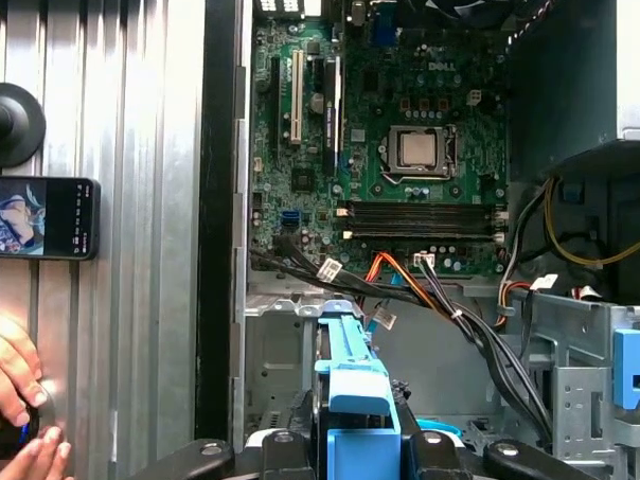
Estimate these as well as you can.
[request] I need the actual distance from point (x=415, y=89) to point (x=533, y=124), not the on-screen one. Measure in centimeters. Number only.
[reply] 11.2
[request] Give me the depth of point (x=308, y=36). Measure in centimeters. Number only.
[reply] 40.5
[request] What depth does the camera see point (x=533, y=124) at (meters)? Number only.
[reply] 0.367
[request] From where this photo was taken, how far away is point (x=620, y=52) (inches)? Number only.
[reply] 10.3
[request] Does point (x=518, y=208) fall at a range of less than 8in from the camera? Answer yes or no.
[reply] No.
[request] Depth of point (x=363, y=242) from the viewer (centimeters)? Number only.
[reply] 39.6
